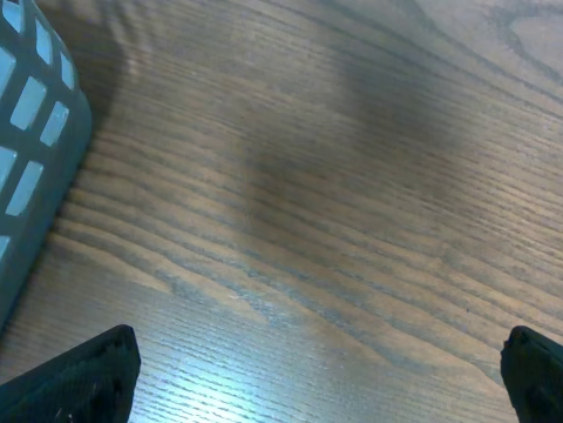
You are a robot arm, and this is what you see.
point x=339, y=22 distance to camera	10 inches.
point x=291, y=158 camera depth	10 inches.
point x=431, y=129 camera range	10 inches.
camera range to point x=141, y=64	10 inches.
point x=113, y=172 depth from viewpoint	10 inches.
